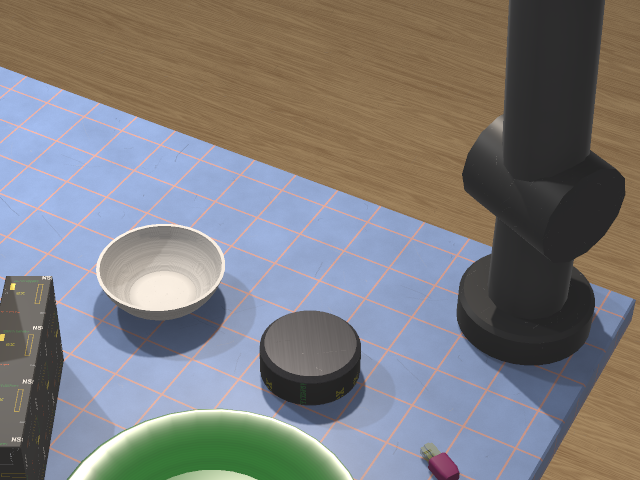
**Which is at less depth: point x=90, y=467 or the bowl seen at x=160, y=270?**
point x=90, y=467

**Quick one: depth of the plug seen at x=439, y=463? (in m)**
~1.20 m

**What is the depth value of point x=188, y=478? (in m)**
~1.19 m

**Work out how far the can seen at x=310, y=357 is from the camera's viewpoint. (in m)**
~1.25 m

**Checking: how far is point x=578, y=78 from my camera right now? (in m)**
~1.12 m

**How far does point x=600, y=255 lie from the point of view of this shot? (in m)**
~2.75 m

**Compute the norm of the vector from the bowl seen at x=160, y=270 to point x=521, y=111. (in m)**
~0.39 m

**What's the range from the camera to point x=521, y=111? (in m)**
~1.15 m

